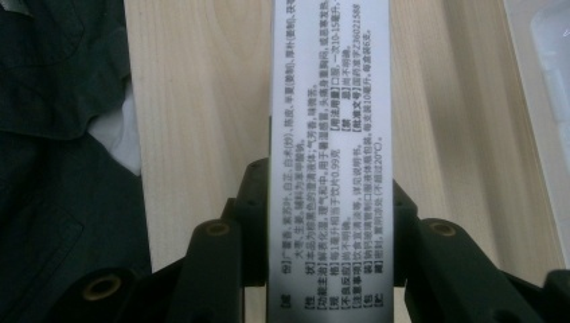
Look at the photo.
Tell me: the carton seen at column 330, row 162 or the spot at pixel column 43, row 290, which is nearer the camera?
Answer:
Closer: the carton seen at column 330, row 162
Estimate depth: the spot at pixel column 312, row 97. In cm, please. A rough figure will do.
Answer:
It's 7 cm away.
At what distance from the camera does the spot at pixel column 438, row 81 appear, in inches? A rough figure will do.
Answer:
Around 6 in.
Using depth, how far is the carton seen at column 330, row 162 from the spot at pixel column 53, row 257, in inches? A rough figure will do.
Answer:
About 10 in.
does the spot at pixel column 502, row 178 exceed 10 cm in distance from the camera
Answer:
yes
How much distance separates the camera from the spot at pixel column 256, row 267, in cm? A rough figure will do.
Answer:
That's 8 cm.
